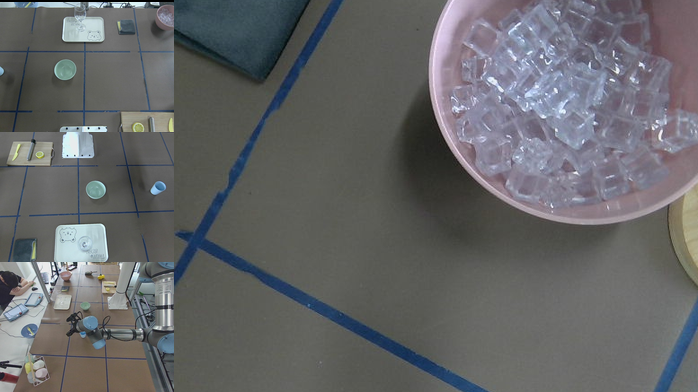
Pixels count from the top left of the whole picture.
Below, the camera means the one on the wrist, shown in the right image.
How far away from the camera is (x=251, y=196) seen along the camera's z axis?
0.36 meters

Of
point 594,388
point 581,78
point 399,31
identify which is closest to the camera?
point 581,78

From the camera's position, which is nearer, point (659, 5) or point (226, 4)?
point (659, 5)

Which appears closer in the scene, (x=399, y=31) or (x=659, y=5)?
(x=659, y=5)

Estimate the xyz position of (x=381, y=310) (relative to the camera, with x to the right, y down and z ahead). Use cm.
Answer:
(-4.6, 9.7, 35.2)

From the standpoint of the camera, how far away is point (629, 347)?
0.34m

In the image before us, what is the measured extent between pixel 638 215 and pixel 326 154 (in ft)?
0.82

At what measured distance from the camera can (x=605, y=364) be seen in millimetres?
344

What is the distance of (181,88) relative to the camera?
1.230ft

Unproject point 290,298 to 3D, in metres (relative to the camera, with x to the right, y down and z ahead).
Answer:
(-0.124, 0.087, 0.354)

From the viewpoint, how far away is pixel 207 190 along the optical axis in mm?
365

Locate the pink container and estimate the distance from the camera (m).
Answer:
[572, 96], 0.298 m

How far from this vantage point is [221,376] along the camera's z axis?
349mm

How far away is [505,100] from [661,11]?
0.13 meters

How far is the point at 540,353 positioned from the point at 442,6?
0.32 m

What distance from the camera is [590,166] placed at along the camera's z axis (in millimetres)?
308

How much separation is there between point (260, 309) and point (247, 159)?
0.13 metres

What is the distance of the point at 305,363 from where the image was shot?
349 mm
